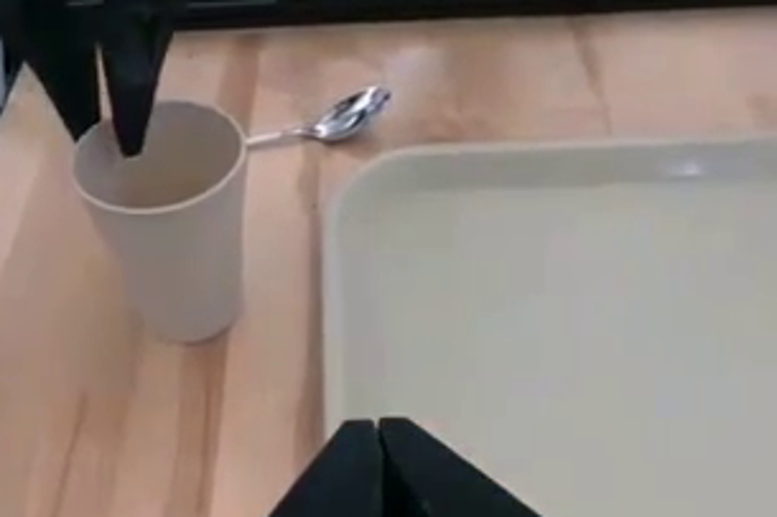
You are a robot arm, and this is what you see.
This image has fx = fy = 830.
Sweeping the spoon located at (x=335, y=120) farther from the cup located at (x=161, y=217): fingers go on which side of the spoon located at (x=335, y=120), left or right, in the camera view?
left
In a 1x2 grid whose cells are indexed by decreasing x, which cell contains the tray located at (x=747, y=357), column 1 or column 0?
column 0
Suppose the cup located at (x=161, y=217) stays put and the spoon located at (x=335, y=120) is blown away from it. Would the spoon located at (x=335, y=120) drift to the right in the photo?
yes
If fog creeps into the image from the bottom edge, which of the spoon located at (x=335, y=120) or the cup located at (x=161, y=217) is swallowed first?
the cup
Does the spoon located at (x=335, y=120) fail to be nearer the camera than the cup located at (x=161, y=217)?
yes
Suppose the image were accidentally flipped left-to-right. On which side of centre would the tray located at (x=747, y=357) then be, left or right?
left
